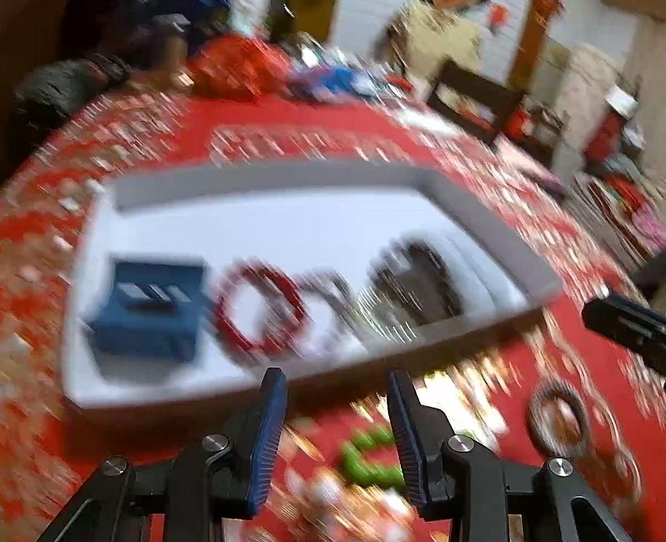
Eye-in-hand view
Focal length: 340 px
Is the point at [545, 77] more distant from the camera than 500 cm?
no
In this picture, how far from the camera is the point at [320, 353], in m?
0.186 m
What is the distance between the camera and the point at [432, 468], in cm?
6.8 cm
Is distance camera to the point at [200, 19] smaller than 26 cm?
no
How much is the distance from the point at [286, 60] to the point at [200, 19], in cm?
25.4 cm
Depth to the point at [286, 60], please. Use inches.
26.1 in
